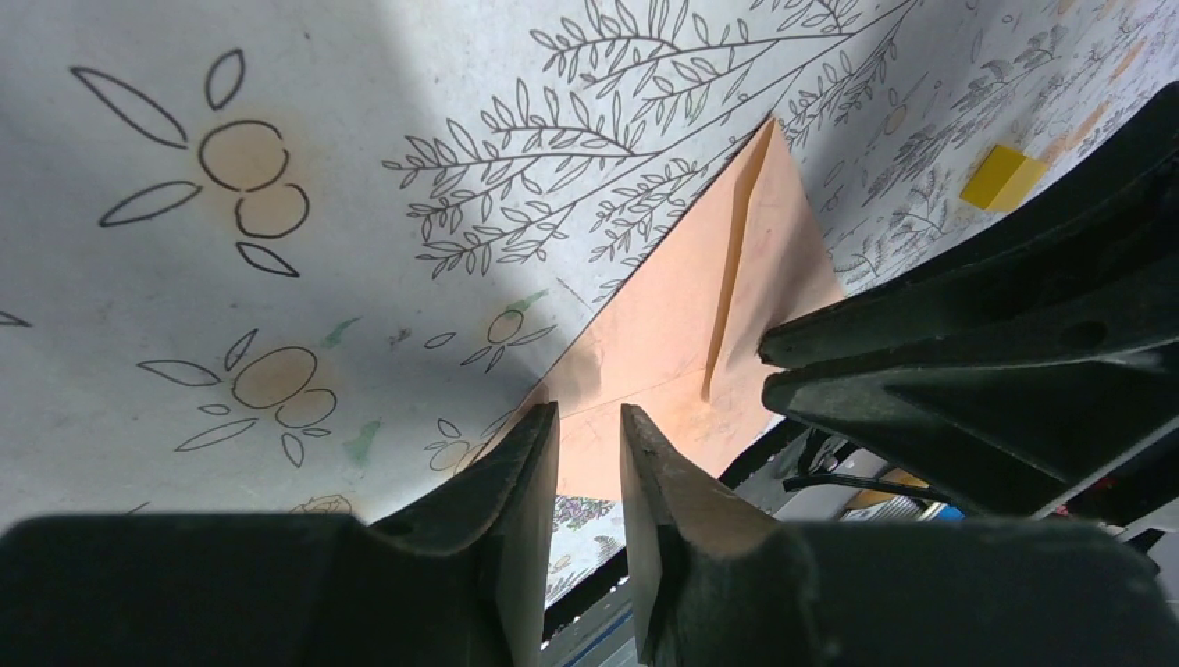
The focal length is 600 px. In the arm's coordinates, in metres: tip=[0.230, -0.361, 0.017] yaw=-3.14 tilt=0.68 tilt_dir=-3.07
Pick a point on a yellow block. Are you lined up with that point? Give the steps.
Yellow block: pixel (1008, 174)
Where the gripper would land if lowered straight down: (567, 398)
Offset right in the image ≈ 0.214 m
Offset up in the image ≈ -0.009 m (as if seen from straight overhead; perspective puts the point's pixel above the landing spot)
Image right, in the arm's axes = (cos(yaw), sin(yaw)) = (cos(-3.14), sin(-3.14)) = (-1.000, -0.002)
Image up, in the arm's axes = (-sin(yaw), cos(yaw)) = (0.002, -1.000)
Move = offset right × image right + offset up × image up = 0.214 × (-1.000, -0.002) + (-0.009) × (0.002, -1.000) = (-0.214, 0.009) m
New position = tip + move = (0.230, -0.361) + (-0.214, 0.009) = (0.016, -0.352) m
Distance to move = √((-0.214)² + 0.009²) = 0.214 m
Lined up (within 0.02 m)? 0.214 ≥ 0.02, so no
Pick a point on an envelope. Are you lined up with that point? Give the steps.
Envelope: pixel (734, 277)
Where the gripper would land if lowered straight down: (567, 398)
Offset right in the image ≈ 0.057 m
Offset up in the image ≈ 0.012 m
Image right, in the arm's axes = (cos(yaw), sin(yaw)) = (cos(-3.14), sin(-3.14)) = (-1.000, -0.002)
Image up, in the arm's axes = (-sin(yaw), cos(yaw)) = (0.002, -1.000)
Move = offset right × image right + offset up × image up = 0.057 × (-1.000, -0.002) + 0.012 × (0.002, -1.000) = (-0.057, -0.012) m
New position = tip + move = (0.230, -0.361) + (-0.057, -0.012) = (0.173, -0.373) m
Distance to move = √((-0.057)² + (-0.012)²) = 0.058 m
Lined up (within 0.02 m)? 0.058 ≥ 0.02, so no
